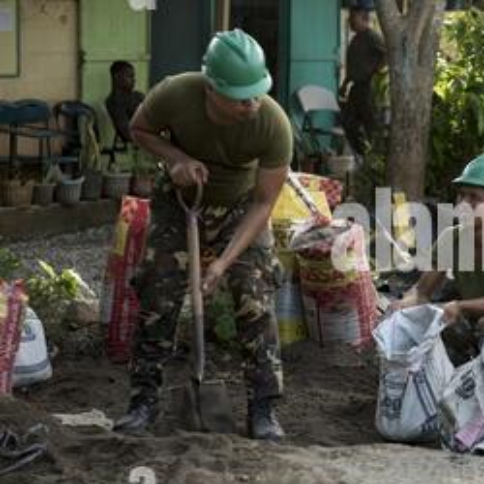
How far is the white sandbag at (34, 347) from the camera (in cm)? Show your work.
Edges: (29, 307), (29, 385)
Physical size ~ 37.6 cm
Size in the image = 385 - 307 = 78 px
Focal length ~ 3280 px
Distance from the camera = focal length * physical size / size in the image = 3280 * 37.6 / 78 = 1581.1 cm
